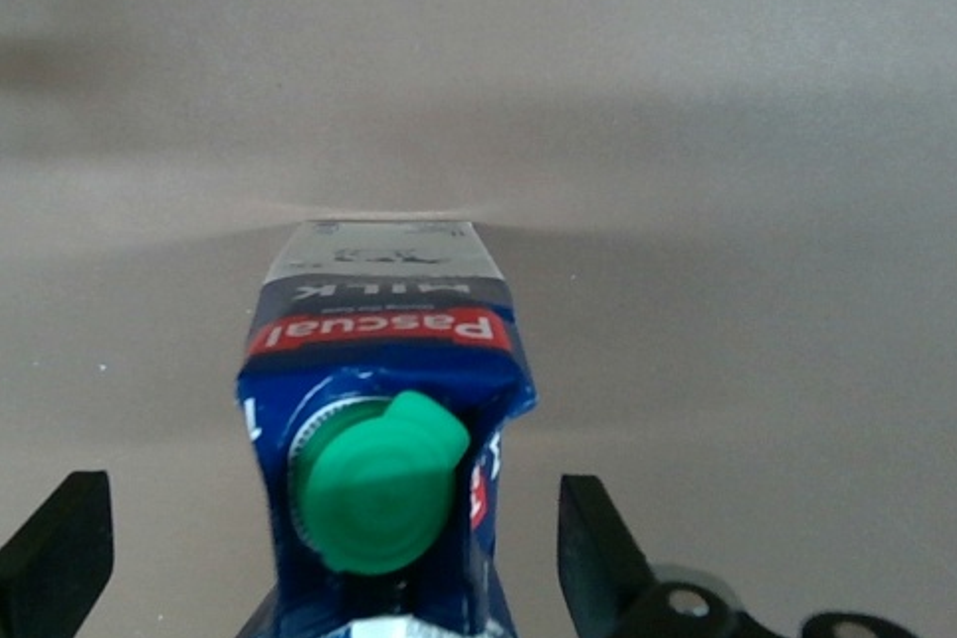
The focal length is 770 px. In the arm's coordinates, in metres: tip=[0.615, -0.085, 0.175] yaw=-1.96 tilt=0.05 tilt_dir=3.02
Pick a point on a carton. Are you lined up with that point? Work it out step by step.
Carton: pixel (381, 440)
Going straight down, the gripper lands at: (334, 520)
Gap right in the picture ≈ 0.010 m
Gap up in the picture ≈ 0.025 m
Picture right, in the arm's axes = (cos(yaw), sin(yaw)) = (cos(-1.96), sin(-1.96)) = (-0.379, -0.925)
Picture up, in the arm's axes = (-sin(yaw), cos(yaw)) = (0.925, -0.379)
Move = gap right * picture right + gap up * picture up = 0.010 * (-0.379, -0.925) + 0.025 * (0.925, -0.379) = (0.019, -0.019) m
Target = tip + move = (0.615, -0.085) + (0.019, -0.019) = (0.634, -0.104) m
Distance to move = sqrt(0.019^2 + (-0.019)^2) = 0.027 m
Lined up (within 0.02 m)? 0.027 >= 0.02, so no
